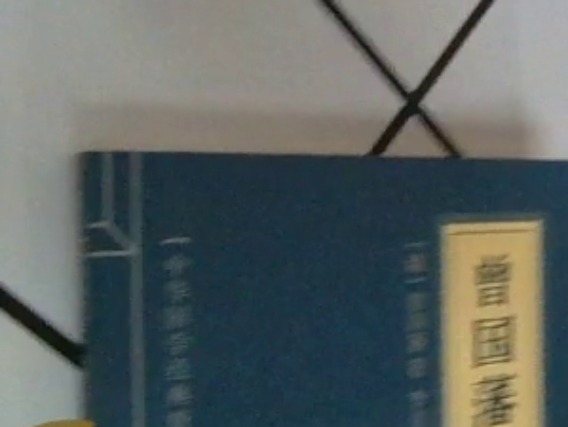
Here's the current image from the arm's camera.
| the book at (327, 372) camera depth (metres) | 0.172 |
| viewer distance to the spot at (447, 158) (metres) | 0.187 |
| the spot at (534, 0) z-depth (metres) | 0.220 |
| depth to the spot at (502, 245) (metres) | 0.195 |
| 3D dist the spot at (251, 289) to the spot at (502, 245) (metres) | 0.072 |
